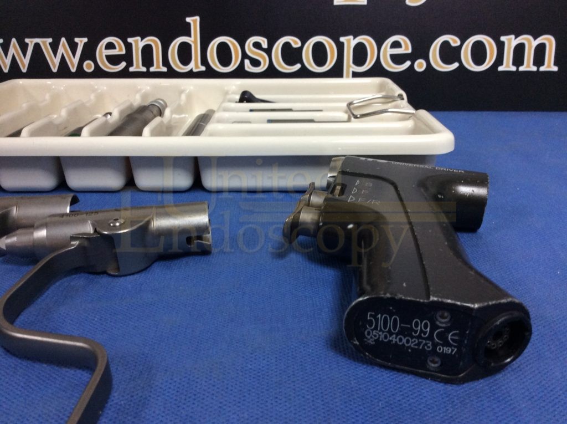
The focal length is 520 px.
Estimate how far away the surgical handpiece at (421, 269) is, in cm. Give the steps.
Endpoints: (287, 218), (526, 346)
Actual size: about 10.9 cm
Size in pixels = sqrt((526 - 287)^2 + (346 - 218)^2) = 271 px
Depth = focal length * actual size / size in pixels = 520 * 10.9 / 271 = 20.9 cm
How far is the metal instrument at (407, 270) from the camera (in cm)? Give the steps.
Endpoints: (286, 219), (526, 346)
Actual size: about 10.9 cm
Size in pixels = sqrt((526 - 286)^2 + (346 - 219)^2) = 272 px
Depth = focal length * actual size / size in pixels = 520 * 10.9 / 272 = 20.8 cm
